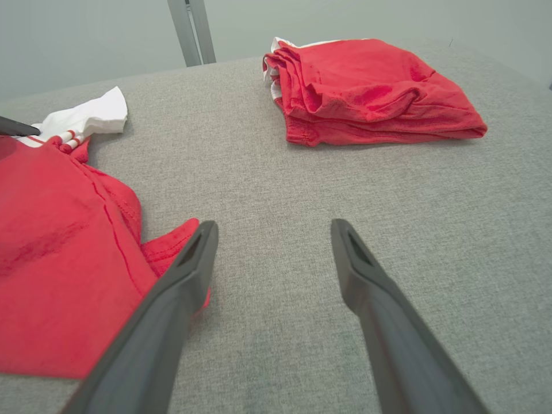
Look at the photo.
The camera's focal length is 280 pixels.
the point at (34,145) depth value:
22.1cm
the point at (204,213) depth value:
20.4cm
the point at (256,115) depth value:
28.4cm
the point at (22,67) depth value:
62.1cm
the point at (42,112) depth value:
33.2cm
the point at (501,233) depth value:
19.1cm
